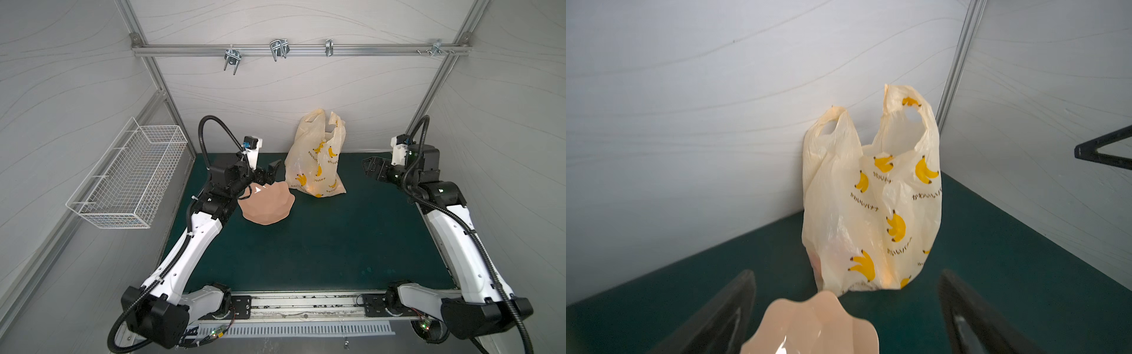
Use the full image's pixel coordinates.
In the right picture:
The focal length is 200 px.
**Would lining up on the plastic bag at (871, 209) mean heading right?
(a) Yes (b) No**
a

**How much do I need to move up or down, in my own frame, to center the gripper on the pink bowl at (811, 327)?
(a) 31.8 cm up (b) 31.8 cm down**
b

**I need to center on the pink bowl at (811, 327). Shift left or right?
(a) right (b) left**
b

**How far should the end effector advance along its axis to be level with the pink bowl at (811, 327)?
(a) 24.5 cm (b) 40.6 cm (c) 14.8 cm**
c

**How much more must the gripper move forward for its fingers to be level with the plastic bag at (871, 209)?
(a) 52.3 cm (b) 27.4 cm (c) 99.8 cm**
b

